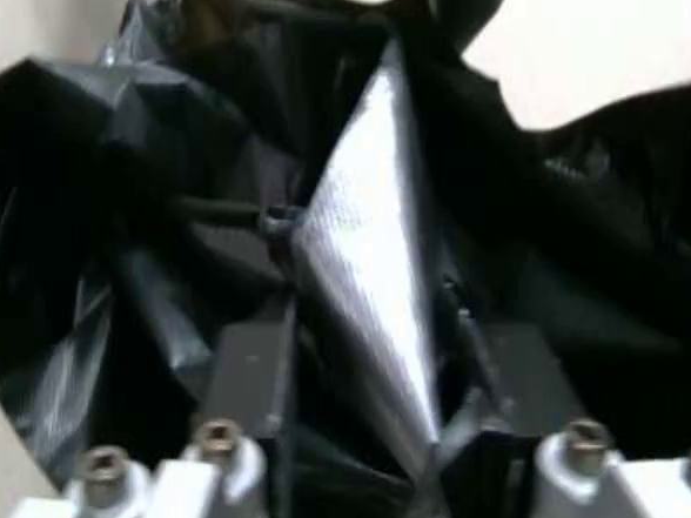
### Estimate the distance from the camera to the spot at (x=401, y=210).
0.118 metres.

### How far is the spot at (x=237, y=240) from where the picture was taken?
0.132 metres.

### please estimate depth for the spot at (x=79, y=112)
0.131 metres.

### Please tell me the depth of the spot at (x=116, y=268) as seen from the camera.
0.136 metres.

